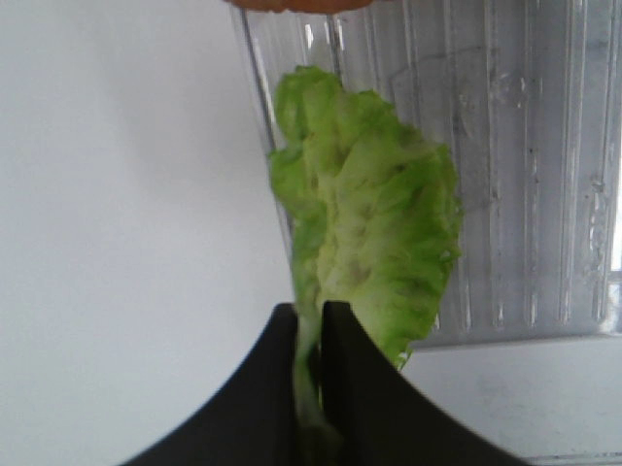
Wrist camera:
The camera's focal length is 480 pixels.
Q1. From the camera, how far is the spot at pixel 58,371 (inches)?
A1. I'd say 7.9 inches.

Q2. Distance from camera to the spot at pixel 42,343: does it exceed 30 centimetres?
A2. no

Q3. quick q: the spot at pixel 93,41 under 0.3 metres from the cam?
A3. yes

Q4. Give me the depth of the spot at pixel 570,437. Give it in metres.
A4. Roughly 0.142 metres from the viewpoint.

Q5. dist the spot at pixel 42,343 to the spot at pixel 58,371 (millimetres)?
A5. 15 millimetres or so.

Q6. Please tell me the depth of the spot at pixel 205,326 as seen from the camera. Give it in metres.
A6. I'd estimate 0.186 metres.

